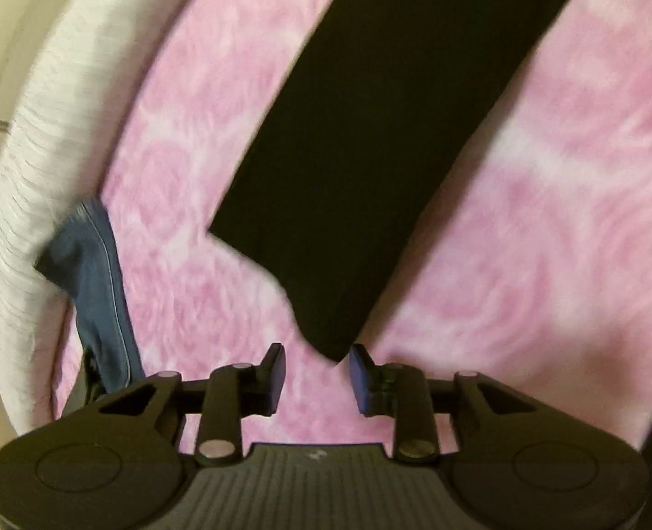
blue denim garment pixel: (99, 297)
